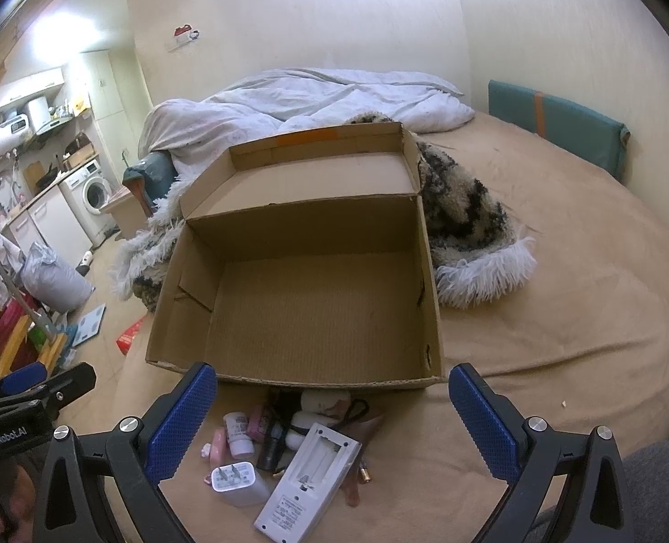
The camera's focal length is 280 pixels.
1. Is the empty open cardboard box at (309, 311) or is the dark tube at (273, 443) the farther one from the camera?
empty open cardboard box
2. Is the white battery charger at (309, 479) or is the small white bottle at (237, 431) the farther one from the camera?
small white bottle
3. Is the shaggy black-and-white throw at (468, 225) or is the crumpled white duvet at (319, 103) the farther one from the camera?
crumpled white duvet
4. Is the surface at (235, 405) or is the white plug adapter at (239, 482) the farther one from the camera?
surface at (235, 405)
